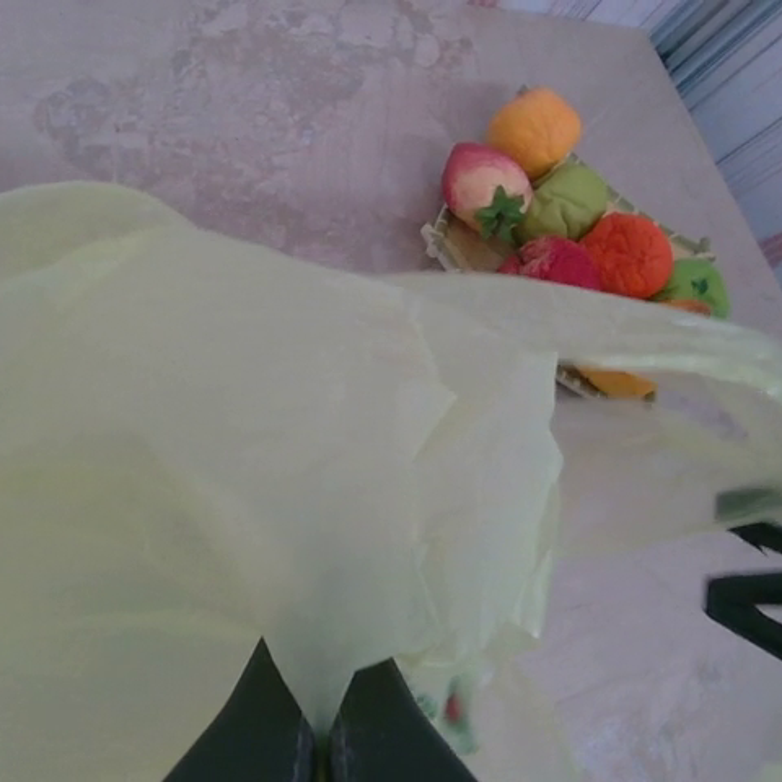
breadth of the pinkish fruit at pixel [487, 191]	6 cm.
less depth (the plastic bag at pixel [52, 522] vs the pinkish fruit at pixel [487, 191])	The plastic bag.
